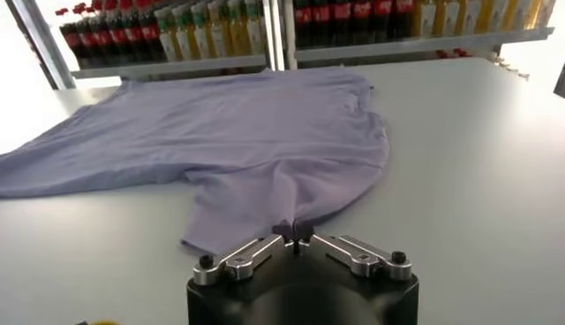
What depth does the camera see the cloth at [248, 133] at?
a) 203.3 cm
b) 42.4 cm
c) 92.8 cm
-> b
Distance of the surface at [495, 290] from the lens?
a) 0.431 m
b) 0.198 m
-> b
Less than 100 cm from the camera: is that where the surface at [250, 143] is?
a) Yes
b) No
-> a
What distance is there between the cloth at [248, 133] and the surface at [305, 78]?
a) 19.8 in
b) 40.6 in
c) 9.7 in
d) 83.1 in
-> c
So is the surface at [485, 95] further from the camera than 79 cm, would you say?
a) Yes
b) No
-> b
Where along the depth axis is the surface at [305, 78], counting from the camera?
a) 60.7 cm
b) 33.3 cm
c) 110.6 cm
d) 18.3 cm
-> a
